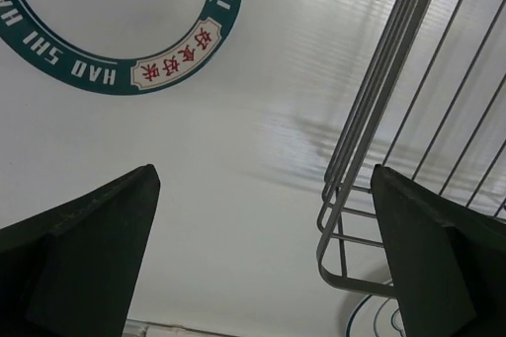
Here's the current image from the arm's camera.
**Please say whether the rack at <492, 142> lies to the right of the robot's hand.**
yep

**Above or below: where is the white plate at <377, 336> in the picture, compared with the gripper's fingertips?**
below

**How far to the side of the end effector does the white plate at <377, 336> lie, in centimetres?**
right by 11.7

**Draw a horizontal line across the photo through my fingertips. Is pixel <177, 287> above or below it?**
below

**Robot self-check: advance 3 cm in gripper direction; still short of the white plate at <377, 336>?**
nope

